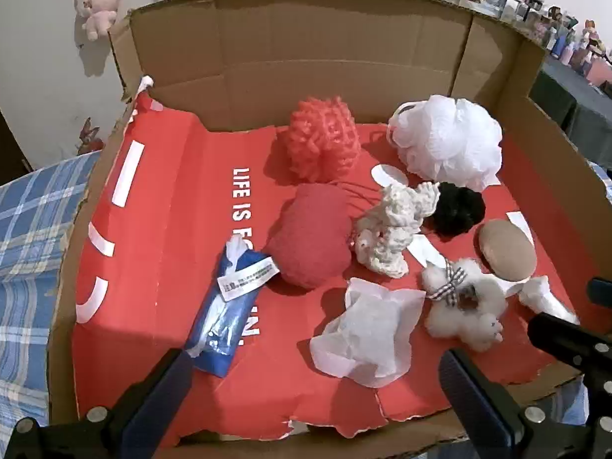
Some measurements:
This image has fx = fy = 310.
Suppose a robot must pull the cardboard box @ (65, 317), not push it, so it lines up with the image centre. Which side of the cardboard box @ (65, 317) should the gripper hold, right or left? Answer: right
Project the centers of the red liner and the red pouf @ (311, 236) onto the image's horizontal axis. Which end of the resulting interval, right or left, comes from the red pouf @ (311, 236)? Answer: right
If a tracker's offset is estimated x minus true x (rightward positive), and it put the estimate on the white bath pouf @ (448, 140) when the truth was the red pouf @ (311, 236), is the offset positive or negative? Answer: positive
In a copy of this image mirrored left-to-right, is the red liner to the right or left of the white bath pouf @ (448, 140)? Answer: right
